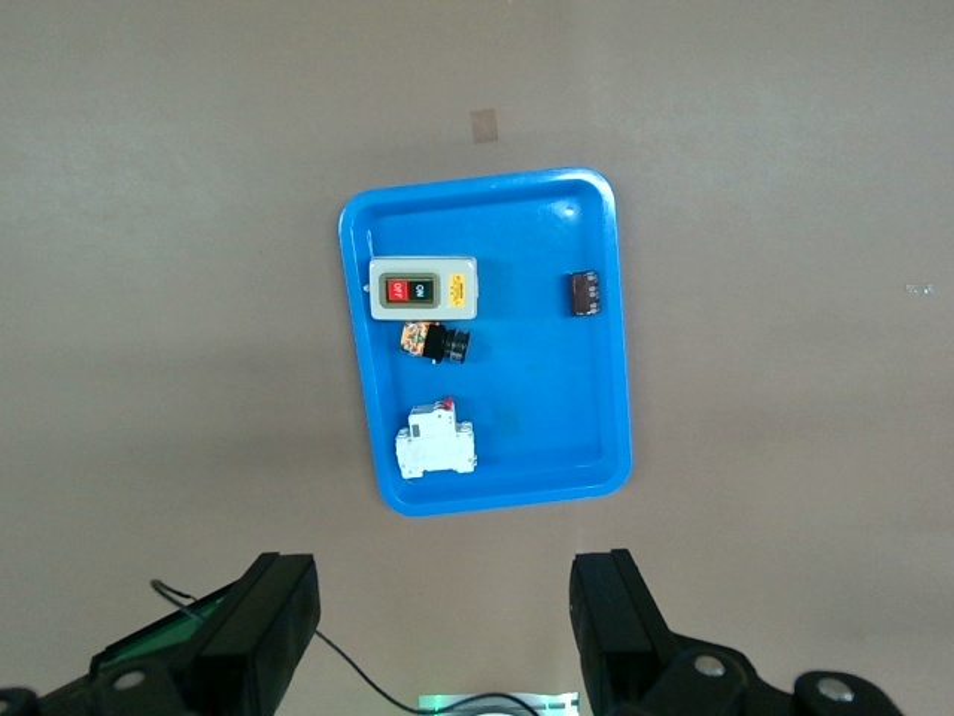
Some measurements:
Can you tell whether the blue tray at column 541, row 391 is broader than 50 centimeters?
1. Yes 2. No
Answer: 2
